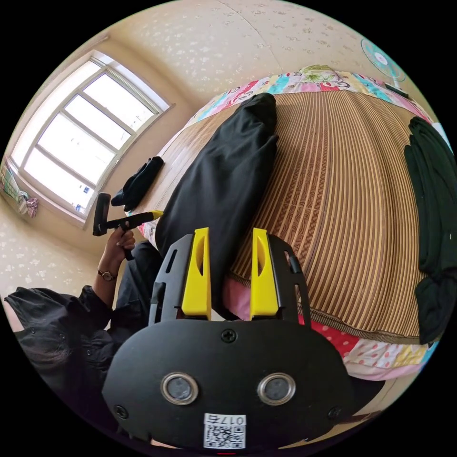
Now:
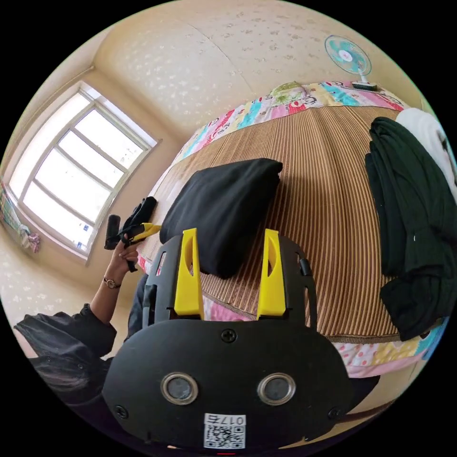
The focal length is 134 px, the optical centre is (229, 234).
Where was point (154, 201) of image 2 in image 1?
[161, 162]
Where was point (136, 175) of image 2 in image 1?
[144, 137]
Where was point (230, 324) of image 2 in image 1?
on the gripper
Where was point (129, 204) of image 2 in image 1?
[134, 164]
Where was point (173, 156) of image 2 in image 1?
[186, 120]
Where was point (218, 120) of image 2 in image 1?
[239, 88]
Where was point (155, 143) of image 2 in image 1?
[168, 107]
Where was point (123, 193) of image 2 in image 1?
[128, 154]
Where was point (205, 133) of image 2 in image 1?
[224, 99]
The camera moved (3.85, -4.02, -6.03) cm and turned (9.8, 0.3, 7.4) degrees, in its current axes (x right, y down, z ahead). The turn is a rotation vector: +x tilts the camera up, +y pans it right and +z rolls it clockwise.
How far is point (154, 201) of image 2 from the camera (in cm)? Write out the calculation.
In image 1: (161, 162)
Lens distortion: too large to triangulate
Depth ≈ 85.6 cm
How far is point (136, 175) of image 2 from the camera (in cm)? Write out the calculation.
In image 1: (144, 137)
Lens distortion: too large to triangulate
Depth ≈ 135.3 cm
